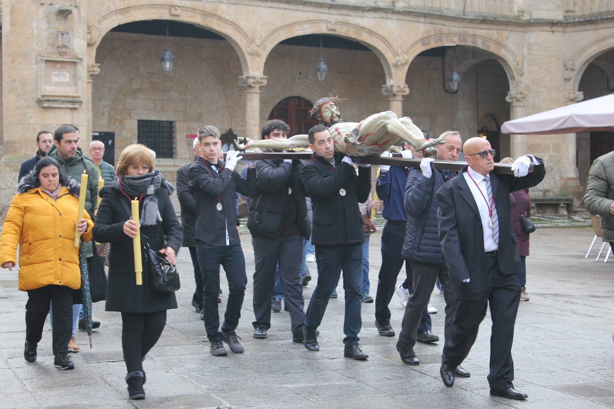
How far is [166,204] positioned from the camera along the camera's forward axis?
9378 millimetres

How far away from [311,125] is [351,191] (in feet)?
103

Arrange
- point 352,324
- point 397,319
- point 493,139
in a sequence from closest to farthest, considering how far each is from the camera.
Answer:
point 352,324, point 397,319, point 493,139

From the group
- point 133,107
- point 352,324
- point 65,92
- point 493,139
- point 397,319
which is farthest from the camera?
point 493,139

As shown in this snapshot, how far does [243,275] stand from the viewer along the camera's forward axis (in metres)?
11.3

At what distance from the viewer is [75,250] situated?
1038 cm

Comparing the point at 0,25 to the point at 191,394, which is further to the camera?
the point at 0,25

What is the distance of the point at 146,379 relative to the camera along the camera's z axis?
368 inches

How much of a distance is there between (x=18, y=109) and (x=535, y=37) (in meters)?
17.2

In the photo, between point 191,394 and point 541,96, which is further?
point 541,96

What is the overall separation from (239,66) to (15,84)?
12.4 m

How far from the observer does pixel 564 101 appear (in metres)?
40.8

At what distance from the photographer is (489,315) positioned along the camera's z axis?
14.2 metres

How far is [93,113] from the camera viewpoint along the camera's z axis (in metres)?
37.3

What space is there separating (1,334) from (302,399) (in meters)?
4.26

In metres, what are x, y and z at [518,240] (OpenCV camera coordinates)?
(2.24, 0.38, 15.40)

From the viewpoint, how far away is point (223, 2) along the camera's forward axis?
34.5 m

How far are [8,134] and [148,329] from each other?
20934 mm

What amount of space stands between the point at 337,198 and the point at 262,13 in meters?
25.0

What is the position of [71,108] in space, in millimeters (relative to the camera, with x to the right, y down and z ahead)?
(-4765, -1950, 29512)

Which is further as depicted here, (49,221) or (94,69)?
(94,69)

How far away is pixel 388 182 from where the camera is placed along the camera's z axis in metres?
12.4

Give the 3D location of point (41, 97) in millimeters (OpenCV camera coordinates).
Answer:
(-5265, -2133, 28925)
